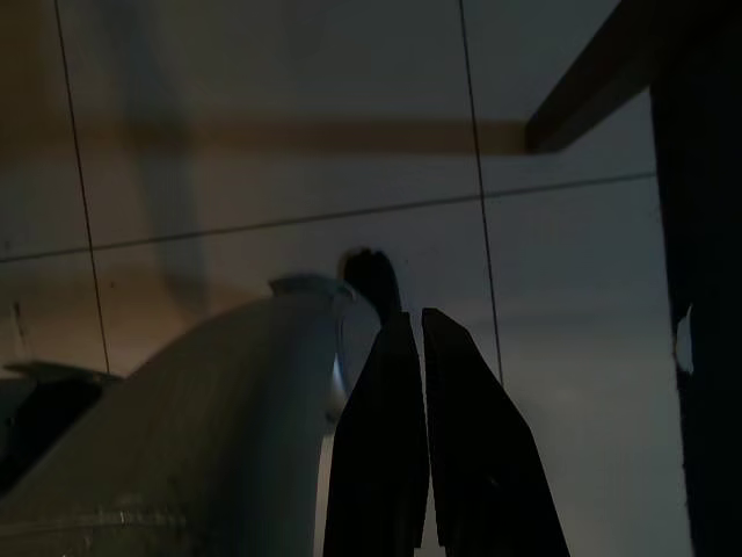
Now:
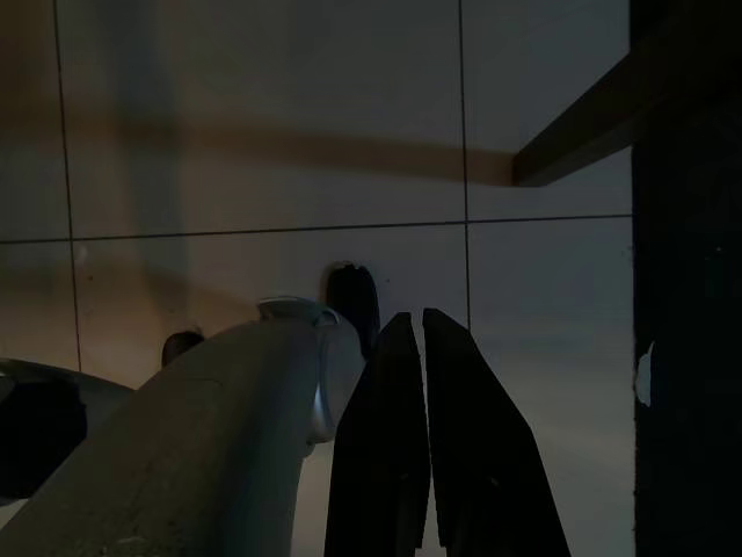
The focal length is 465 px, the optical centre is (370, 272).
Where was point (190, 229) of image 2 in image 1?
[205, 228]
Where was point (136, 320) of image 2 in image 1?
[159, 323]
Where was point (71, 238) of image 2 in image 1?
[91, 247]
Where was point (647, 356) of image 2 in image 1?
[686, 321]
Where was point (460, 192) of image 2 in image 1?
[473, 165]
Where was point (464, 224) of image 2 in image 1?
[480, 199]
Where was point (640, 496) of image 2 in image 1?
[690, 468]
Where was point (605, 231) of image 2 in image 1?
[630, 193]
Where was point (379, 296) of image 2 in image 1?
[399, 280]
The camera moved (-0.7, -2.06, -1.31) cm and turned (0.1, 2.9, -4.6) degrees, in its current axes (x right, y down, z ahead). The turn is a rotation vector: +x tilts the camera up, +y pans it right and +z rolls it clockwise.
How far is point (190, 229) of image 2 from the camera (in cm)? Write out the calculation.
Same point in image 1: (205, 228)
Lens distortion: small
Without the rotation = (205, 228) rotated by (-0.1, -2.9, 4.6) degrees = (182, 214)
Shift in y = 214 - 229 = -15 px
Pixels from centre = 214 - 272 = -58 px
Depth = (focal length · move down - pixels from centre · move ahead) / shift = (465 · (-2.06) - (-58) · (-1.31)) / (-15) = (-957.9 - 75.98) / (-15) = -1033.88 / (-15) = 68.9 cm
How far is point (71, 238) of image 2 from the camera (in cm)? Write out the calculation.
Same point in image 1: (91, 247)
Lens distortion: small
Without the rotation = (91, 247) rotated by (-0.1, -2.9, 4.6) degrees = (61, 223)
Shift in y = 223 - 238 = -15 px
Pixels from centre = 223 - 272 = -49 px
Depth = (focal length · move down - pixels from centre · move ahead) / shift = (465 · (-2.06) - (-49) · (-1.31)) / (-15) = (-957.9 - 64.19) / (-15) = -1022.09 / (-15) = 68.1 cm
